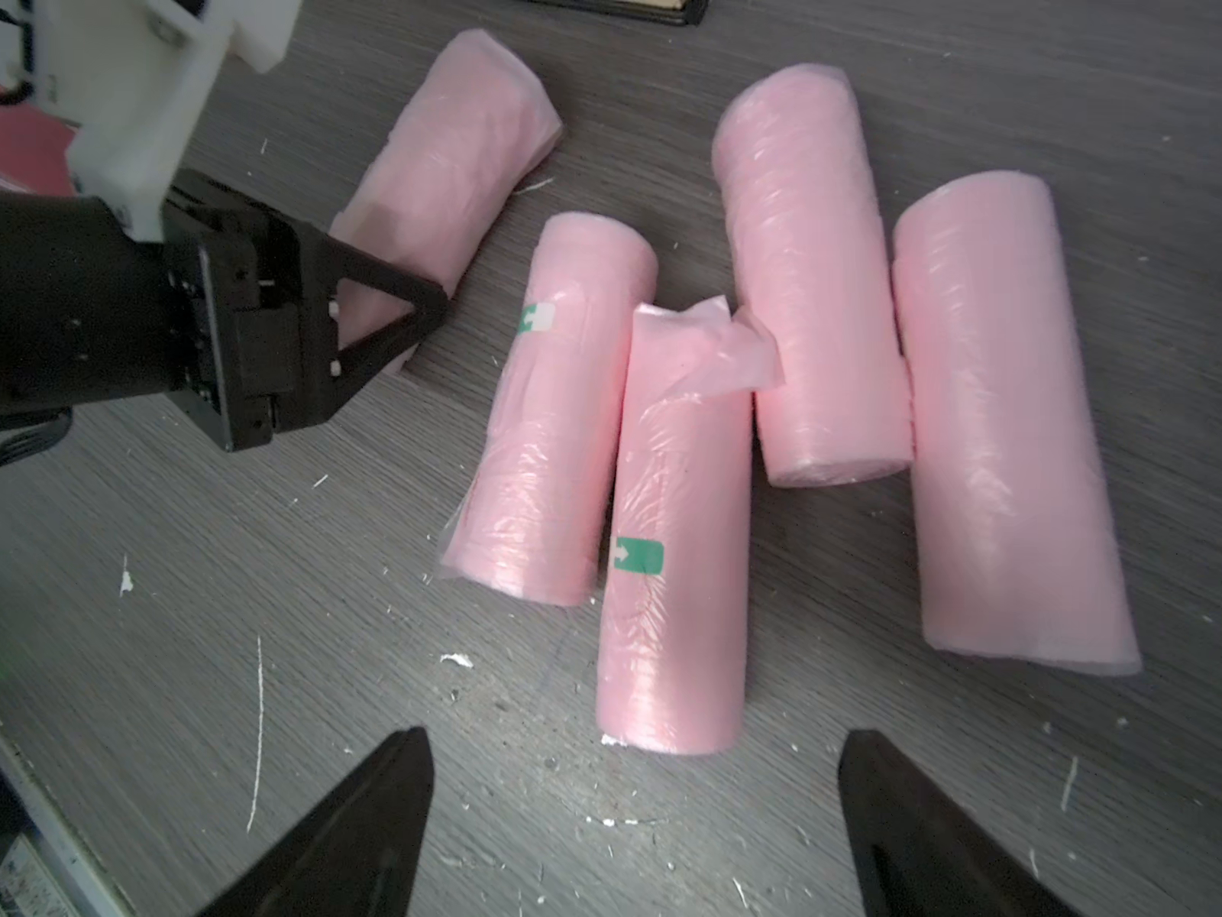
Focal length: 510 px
Range to the pink roll located at <1015, 526>? Give it in cm.
=> Approximately 14.4 centimetres
